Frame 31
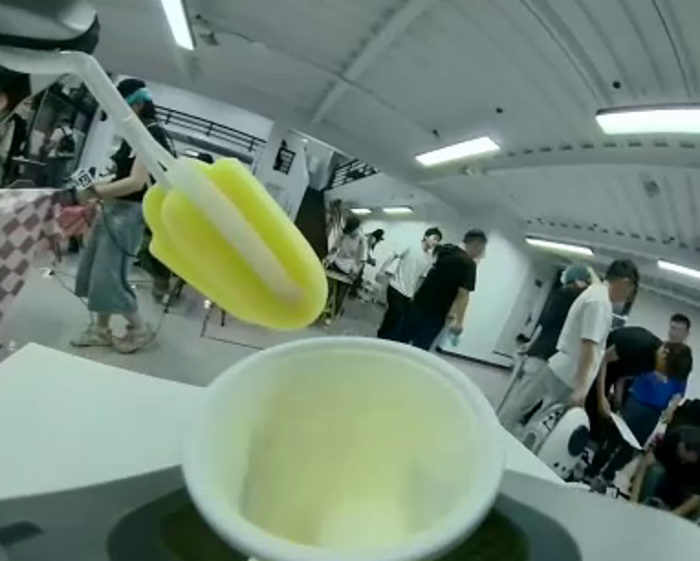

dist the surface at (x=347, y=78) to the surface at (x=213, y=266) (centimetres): 321
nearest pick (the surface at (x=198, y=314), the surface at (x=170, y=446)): surface at (x=170, y=446)
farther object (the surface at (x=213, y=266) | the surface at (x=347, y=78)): surface at (x=347, y=78)
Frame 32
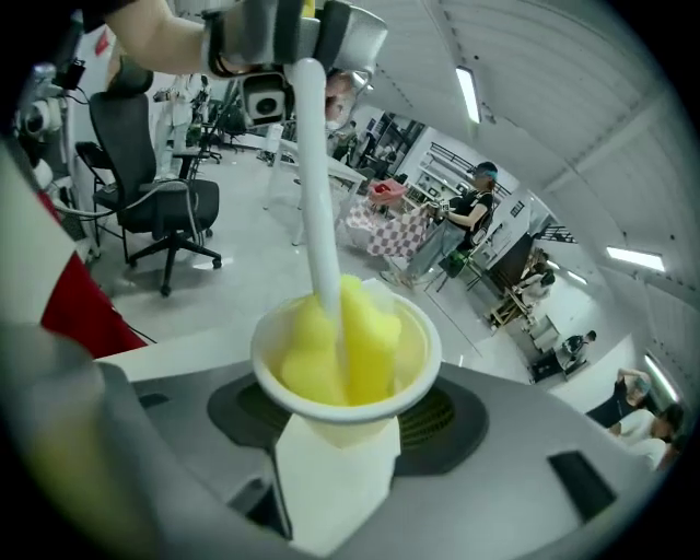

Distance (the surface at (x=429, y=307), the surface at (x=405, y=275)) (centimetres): 52
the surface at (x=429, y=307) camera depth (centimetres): 197
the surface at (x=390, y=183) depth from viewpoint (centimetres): 353
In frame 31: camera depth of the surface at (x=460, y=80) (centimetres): 223
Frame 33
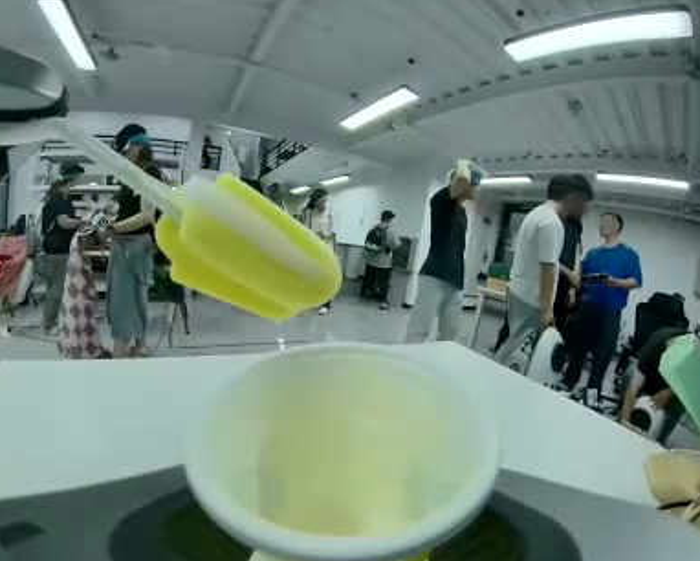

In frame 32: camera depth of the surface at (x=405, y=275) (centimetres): 210
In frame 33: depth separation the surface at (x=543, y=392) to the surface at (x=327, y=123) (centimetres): 385
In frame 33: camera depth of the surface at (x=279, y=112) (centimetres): 395
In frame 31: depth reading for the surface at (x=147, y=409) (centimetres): 23
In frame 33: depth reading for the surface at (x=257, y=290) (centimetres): 12
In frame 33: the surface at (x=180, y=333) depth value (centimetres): 234
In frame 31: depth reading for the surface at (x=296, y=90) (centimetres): 348
